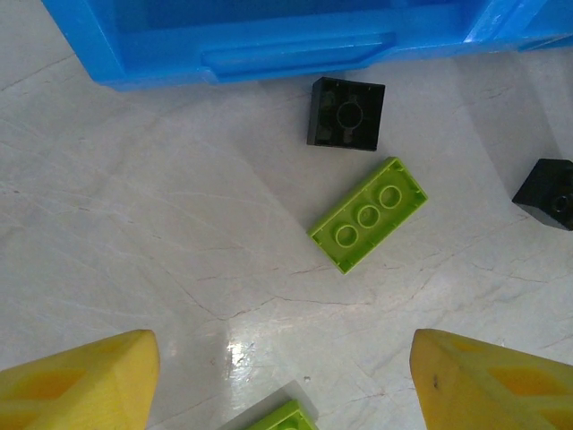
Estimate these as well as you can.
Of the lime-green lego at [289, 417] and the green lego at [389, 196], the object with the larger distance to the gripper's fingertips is the lime-green lego.
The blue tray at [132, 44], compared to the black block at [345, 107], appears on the left side in the image.
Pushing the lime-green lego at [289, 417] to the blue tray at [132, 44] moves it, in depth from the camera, closer
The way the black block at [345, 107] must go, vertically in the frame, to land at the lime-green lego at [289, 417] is down.
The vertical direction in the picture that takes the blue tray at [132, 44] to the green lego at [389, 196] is down.
